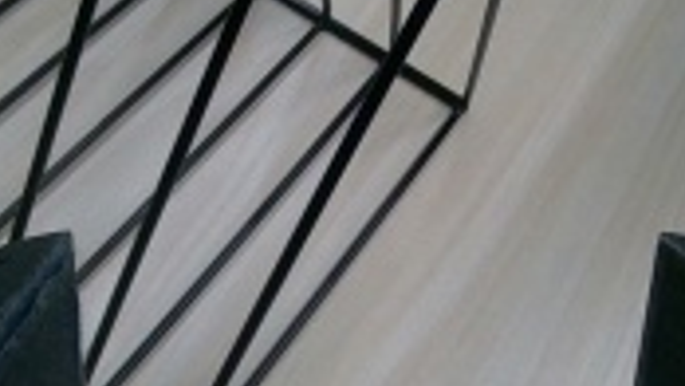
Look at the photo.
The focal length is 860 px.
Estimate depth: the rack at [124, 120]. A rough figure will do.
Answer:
Its depth is about 0.30 metres.
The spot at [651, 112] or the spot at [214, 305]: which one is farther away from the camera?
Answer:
The spot at [651, 112] is the more distant one.
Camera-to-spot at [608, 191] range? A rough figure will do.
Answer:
About 0.33 metres.
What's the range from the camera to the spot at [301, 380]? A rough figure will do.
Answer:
Its depth is about 0.26 metres.
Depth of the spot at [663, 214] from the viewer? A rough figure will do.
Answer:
About 0.33 metres.
